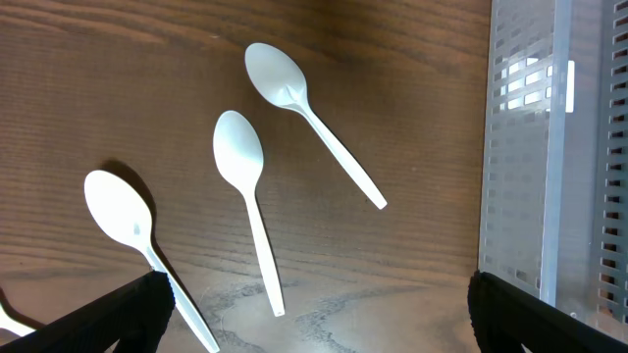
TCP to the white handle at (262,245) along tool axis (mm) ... 135
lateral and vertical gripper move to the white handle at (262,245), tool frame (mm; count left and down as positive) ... [43, 90]
